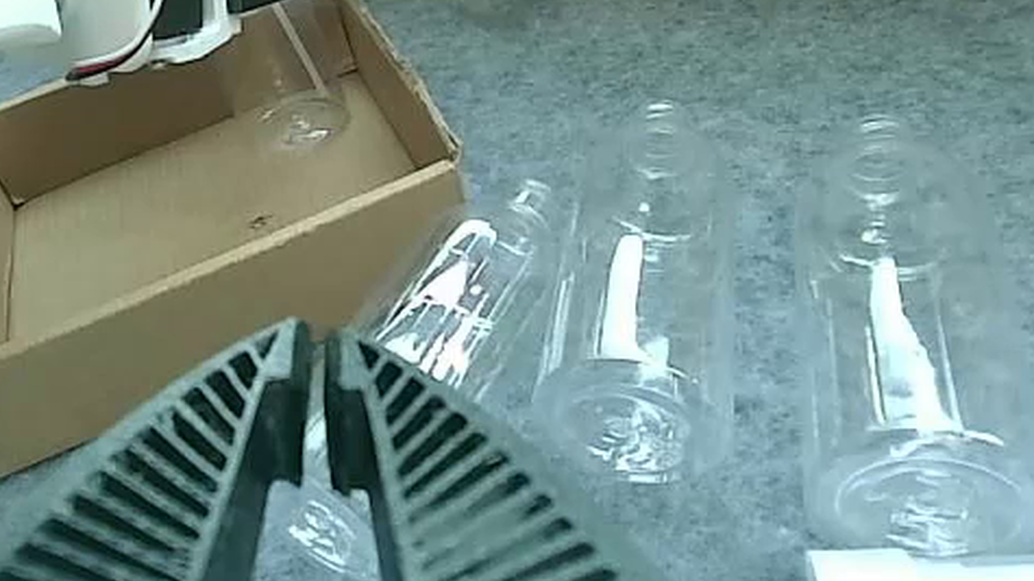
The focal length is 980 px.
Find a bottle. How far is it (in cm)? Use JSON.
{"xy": [632, 397], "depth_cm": 23.4}
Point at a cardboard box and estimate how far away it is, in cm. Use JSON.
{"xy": [129, 223], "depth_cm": 35.1}
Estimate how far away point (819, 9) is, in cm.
33.9
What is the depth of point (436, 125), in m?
0.276
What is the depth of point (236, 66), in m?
0.377
